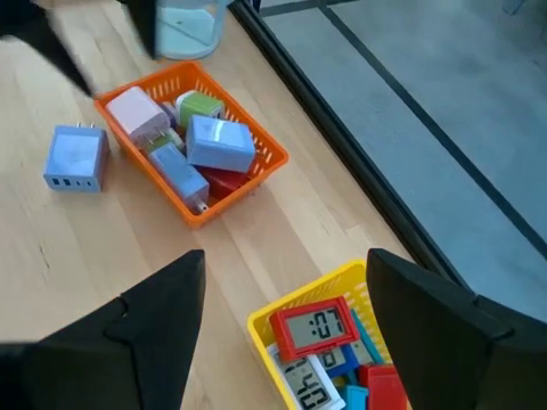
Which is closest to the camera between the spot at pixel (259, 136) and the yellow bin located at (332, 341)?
The yellow bin located at (332, 341)
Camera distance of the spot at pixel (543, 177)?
182 centimeters
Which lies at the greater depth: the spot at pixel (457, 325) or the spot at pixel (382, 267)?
The spot at pixel (382, 267)
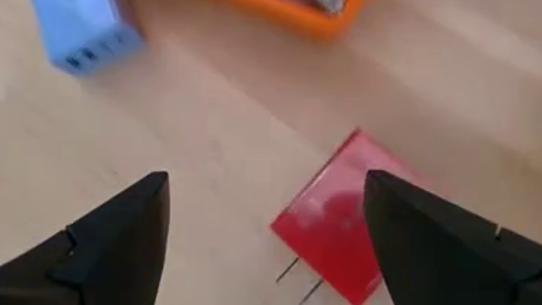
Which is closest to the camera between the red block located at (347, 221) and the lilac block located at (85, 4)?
The red block
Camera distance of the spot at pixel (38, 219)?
24 centimeters
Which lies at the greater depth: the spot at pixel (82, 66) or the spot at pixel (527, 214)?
The spot at pixel (82, 66)
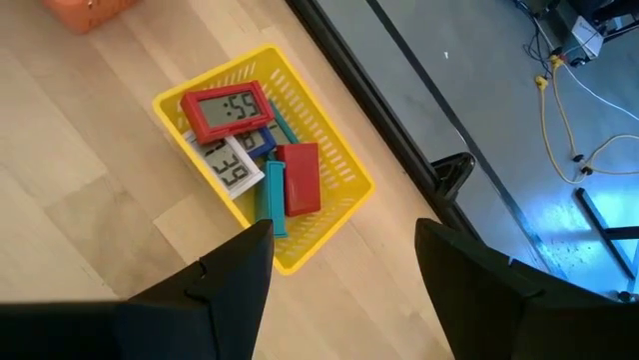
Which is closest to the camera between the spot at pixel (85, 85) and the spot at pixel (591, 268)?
The spot at pixel (85, 85)
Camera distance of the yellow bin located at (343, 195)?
30 centimeters
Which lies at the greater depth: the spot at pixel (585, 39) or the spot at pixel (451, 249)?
The spot at pixel (585, 39)
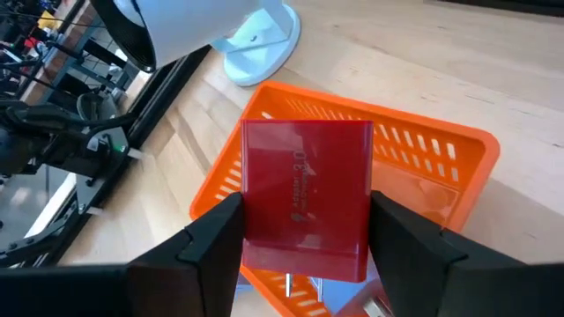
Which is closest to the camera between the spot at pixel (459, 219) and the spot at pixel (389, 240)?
The spot at pixel (389, 240)
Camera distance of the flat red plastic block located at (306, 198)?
10 centimeters
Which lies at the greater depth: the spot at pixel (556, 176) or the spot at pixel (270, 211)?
The spot at pixel (556, 176)
